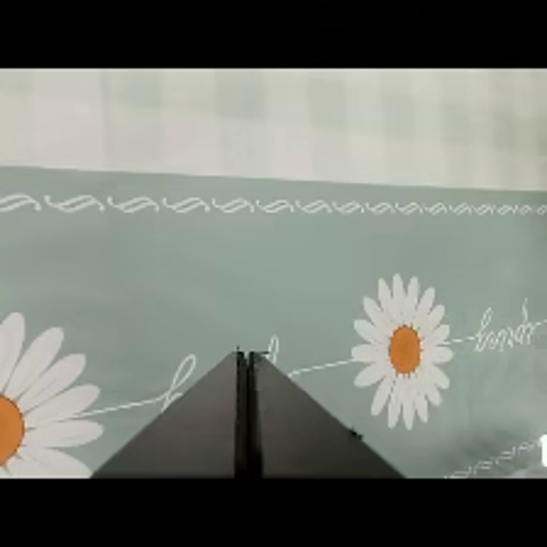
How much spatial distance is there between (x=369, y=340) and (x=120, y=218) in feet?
0.70

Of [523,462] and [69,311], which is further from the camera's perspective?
[523,462]

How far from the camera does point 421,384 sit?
477mm

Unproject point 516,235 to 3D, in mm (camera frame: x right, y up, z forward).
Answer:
(252, 46, 566)

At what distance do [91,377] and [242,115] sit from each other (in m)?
0.20

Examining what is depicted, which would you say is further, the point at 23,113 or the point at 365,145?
the point at 365,145

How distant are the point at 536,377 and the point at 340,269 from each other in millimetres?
270

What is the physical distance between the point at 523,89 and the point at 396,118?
199 mm

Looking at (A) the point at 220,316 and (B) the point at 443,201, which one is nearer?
(A) the point at 220,316

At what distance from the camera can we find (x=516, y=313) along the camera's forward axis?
558 mm

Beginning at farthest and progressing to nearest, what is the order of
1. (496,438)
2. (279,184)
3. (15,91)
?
(496,438) > (279,184) > (15,91)

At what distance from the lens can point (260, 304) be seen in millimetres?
390

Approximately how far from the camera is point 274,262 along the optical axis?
399 millimetres

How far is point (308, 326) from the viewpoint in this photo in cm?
41.3

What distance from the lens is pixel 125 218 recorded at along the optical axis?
33.9 centimetres

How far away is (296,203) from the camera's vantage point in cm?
41.4

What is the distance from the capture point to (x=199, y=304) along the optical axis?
1.194ft

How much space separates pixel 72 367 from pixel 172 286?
0.247 ft

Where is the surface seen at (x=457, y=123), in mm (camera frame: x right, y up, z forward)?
(181, 143, 524)

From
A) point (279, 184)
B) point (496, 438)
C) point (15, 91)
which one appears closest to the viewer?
point (15, 91)

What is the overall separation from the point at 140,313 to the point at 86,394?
0.05m

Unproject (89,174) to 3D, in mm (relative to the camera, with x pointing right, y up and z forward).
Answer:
(-93, 61, 328)

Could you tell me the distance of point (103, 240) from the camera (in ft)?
1.09
